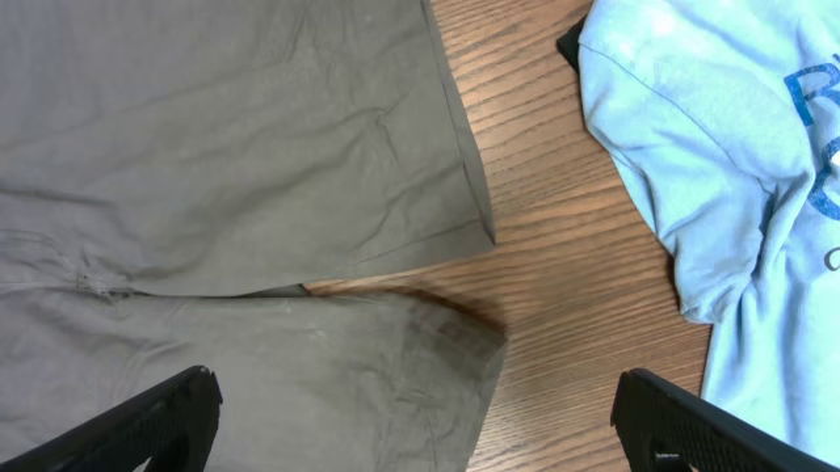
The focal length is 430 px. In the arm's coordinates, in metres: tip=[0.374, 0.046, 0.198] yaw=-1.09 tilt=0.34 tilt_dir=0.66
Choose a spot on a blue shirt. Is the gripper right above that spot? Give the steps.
Blue shirt: at (710, 74)
Spot straight below the gripper: (436, 256)
Offset right in the picture ≈ 0.157 m
Offset up in the picture ≈ 0.113 m
Picture right, in the arm's axes = (cos(yaw), sin(yaw)) = (cos(-1.09), sin(-1.09)) = (0.462, -0.887)
Picture up, in the arm's axes = (-sin(yaw), cos(yaw)) = (0.887, 0.462)
Move = offset right · picture right + offset up · picture up = 0.157 · (0.462, -0.887) + 0.113 · (0.887, 0.462) = (0.173, -0.087) m
Goal = tip + move = (0.374, 0.046) + (0.173, -0.087) = (0.547, -0.041) m
Distance to move = √(0.173² + (-0.087)²) = 0.194 m
Lined up (within 0.02 m)? 0.194 ≥ 0.02, so no
